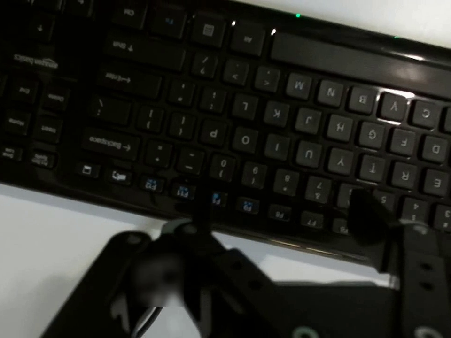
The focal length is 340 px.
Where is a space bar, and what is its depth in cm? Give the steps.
Pixel: (363, 63)
Edges: (363, 80), (369, 52)
Size in the image = sqrt((369 - 363)^2 + (80 - 52)^2) = 29 px
True size ≈ 1.7 cm
Depth = focal length * true size / size in the image = 340 * 1.7 / 29 = 19.9 cm
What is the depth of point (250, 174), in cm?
19.9
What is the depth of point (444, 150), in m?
0.200
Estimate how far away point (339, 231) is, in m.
0.198
